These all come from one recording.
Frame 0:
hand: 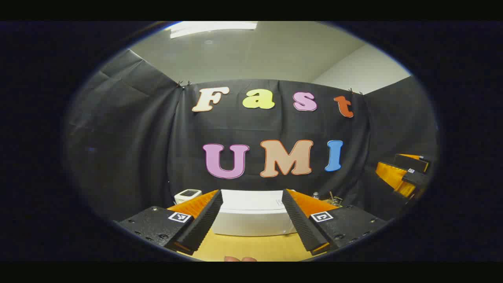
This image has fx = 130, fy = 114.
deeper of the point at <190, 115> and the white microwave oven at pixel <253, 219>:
the point at <190, 115>
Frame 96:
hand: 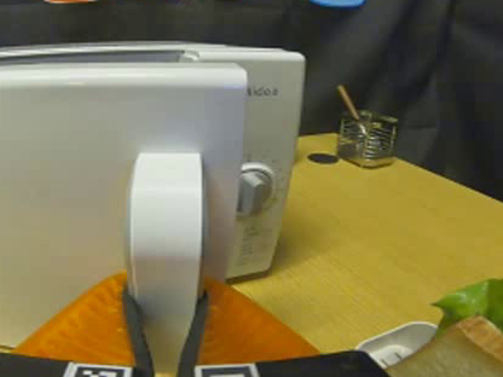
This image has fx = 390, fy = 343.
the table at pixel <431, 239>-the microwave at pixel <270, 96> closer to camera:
the microwave
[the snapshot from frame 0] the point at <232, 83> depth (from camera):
83.9 cm
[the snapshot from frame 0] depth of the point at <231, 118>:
82.3 cm
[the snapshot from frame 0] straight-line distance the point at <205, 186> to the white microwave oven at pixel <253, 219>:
55.1 cm
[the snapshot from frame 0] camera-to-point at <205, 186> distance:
80.4 cm
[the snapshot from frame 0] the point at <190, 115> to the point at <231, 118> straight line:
31.7 cm
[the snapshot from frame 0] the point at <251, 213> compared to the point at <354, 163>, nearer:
the point at <251, 213>
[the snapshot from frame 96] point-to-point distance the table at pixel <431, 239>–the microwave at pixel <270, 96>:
31.5 cm
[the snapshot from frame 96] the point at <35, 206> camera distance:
14.1 cm
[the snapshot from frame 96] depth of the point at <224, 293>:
13.3 cm
